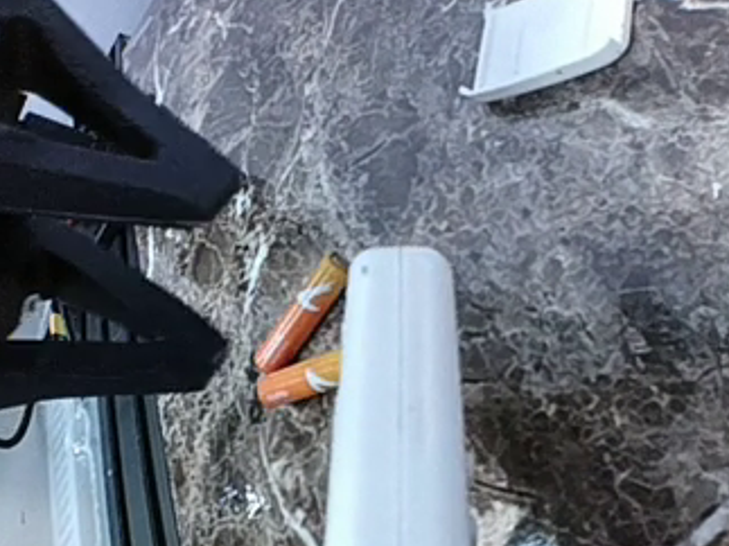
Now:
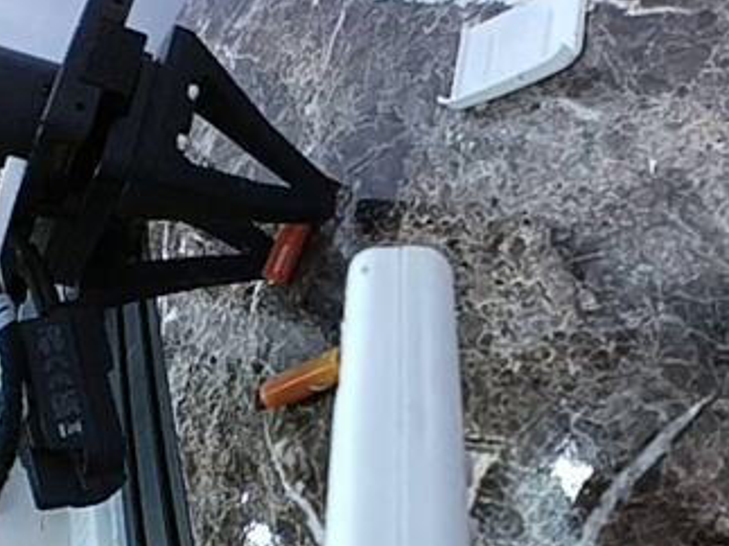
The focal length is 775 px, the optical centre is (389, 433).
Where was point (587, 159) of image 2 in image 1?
[637, 173]
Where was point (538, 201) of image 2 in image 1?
[578, 218]
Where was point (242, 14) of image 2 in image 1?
out of view
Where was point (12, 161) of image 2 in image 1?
out of view
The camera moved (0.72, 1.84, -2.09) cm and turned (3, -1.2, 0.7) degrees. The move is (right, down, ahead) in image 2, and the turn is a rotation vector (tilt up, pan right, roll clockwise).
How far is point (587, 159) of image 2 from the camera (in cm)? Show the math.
In image 1: (637, 173)
Lens distortion: too large to triangulate
Depth by eye ~ 17.3 cm
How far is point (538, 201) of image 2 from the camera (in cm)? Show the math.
In image 1: (578, 218)
Lens distortion: too large to triangulate
Depth by eye ~ 18.4 cm
